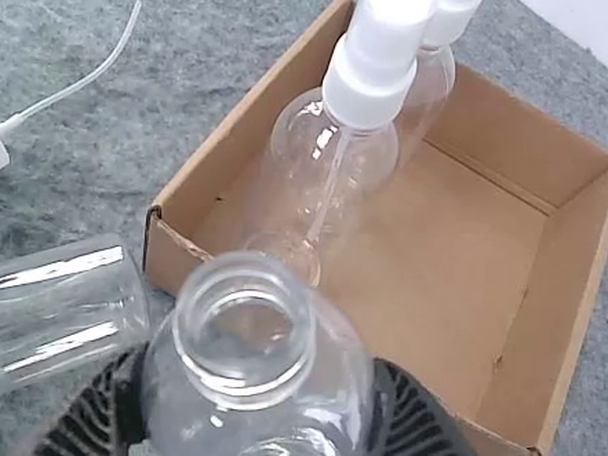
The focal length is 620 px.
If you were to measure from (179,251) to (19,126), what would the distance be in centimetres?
11.3

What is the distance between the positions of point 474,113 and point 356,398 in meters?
0.24

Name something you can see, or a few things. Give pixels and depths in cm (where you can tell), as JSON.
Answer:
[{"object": "box floor", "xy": [468, 276], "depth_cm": 30.4}, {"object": "open clear bottle", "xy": [247, 420]}]

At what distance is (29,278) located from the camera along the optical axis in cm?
23.8

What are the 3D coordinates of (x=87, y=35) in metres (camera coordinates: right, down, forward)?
(-0.111, -0.098, 0.321)

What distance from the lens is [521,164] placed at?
1.078 ft

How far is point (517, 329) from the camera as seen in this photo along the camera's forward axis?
28.9 centimetres

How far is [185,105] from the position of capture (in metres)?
0.31

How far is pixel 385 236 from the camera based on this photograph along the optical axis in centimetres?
30.5

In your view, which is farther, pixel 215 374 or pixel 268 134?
pixel 268 134

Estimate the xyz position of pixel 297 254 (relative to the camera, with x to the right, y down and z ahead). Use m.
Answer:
(-0.003, 0.011, 0.271)

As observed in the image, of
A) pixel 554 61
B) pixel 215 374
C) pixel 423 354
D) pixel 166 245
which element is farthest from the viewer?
pixel 554 61

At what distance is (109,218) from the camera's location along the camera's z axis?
0.27 m

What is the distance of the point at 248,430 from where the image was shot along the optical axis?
0.11m

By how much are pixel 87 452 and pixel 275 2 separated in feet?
1.08

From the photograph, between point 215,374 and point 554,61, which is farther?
point 554,61

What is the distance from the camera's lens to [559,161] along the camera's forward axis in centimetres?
31.7

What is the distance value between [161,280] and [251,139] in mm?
78
